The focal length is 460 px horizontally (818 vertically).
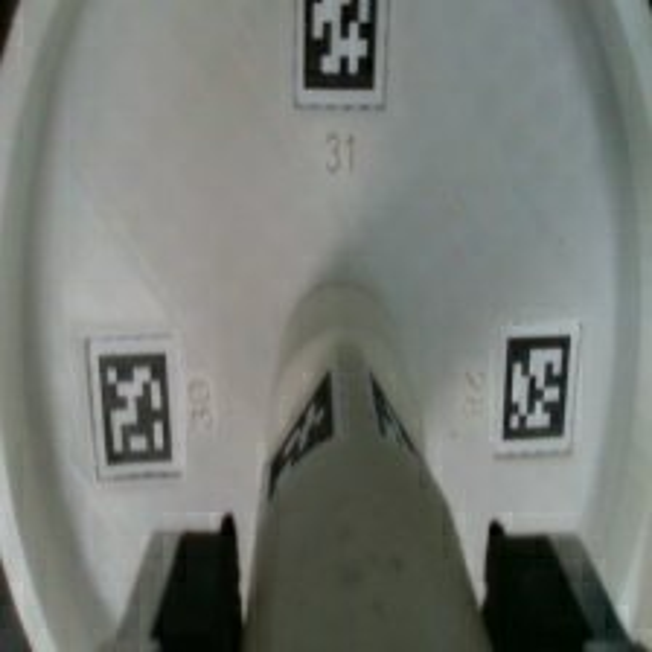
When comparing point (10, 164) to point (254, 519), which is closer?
point (10, 164)

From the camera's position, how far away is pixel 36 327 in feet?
0.459

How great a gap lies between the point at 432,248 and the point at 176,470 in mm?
91

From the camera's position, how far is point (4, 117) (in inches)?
4.80

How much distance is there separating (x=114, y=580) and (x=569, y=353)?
0.156 m

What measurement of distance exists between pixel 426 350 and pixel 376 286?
2.0cm

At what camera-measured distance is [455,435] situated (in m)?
0.151

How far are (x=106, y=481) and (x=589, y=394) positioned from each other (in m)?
0.158

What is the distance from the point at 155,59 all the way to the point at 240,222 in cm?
3.4

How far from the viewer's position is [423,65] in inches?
5.23

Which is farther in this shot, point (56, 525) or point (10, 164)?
point (56, 525)

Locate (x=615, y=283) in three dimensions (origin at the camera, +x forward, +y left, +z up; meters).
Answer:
(0.145, -0.089, 0.007)

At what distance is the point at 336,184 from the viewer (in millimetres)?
137

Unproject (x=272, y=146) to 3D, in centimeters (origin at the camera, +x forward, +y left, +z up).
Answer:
(13.5, 1.7, 2.9)

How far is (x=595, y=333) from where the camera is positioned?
14.7cm

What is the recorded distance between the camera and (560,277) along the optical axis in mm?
144

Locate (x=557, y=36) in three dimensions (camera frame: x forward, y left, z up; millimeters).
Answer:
(133, -65, 46)

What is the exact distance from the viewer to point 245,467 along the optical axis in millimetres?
151

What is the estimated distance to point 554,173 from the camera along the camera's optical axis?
0.457 ft

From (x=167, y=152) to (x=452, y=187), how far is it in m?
0.085
